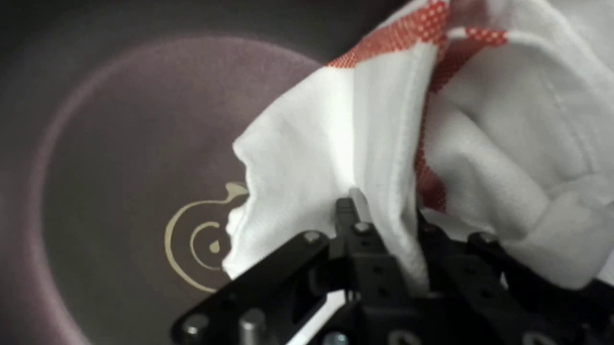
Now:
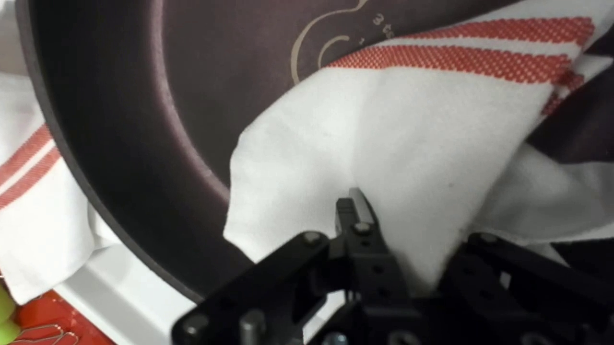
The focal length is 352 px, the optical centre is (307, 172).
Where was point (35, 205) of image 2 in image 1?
out of view
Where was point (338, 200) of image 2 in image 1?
moved
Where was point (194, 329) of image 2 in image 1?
on the gripper
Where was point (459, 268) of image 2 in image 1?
on the gripper
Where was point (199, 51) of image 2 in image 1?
[69, 225]
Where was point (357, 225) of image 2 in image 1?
on the gripper
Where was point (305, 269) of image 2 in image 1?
on the gripper
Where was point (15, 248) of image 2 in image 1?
out of view
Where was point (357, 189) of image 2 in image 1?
moved
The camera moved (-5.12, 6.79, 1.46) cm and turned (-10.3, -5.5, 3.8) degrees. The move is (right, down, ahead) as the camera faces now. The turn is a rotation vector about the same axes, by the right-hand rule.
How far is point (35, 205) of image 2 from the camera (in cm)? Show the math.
Match in image 1: out of view, so can't triangulate
Depth ≈ 25.7 cm
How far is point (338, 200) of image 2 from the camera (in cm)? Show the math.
Match in image 1: it moved, so can't triangulate
Depth ≈ 16.0 cm
